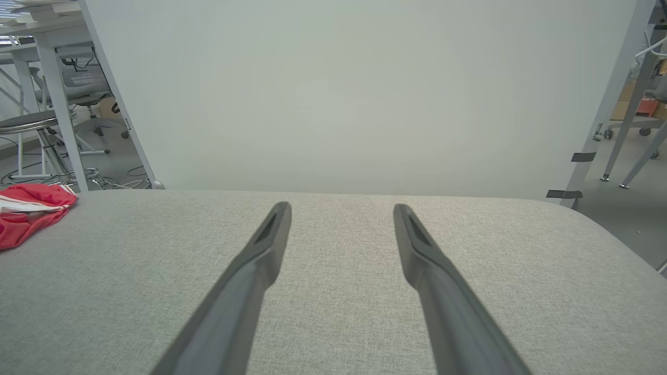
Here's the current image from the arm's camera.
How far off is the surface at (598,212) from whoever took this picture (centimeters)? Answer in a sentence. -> I'd estimate 108.9 centimetres.
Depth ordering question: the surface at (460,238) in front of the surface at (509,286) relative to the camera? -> Nope.
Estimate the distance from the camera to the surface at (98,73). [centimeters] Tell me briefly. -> 181.3 centimetres or so.
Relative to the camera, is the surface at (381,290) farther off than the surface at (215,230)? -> Nope.
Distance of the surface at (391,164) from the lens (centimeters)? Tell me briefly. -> 64.0 centimetres or so.
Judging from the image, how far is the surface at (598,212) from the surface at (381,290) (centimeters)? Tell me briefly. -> Just about 140.1 centimetres.
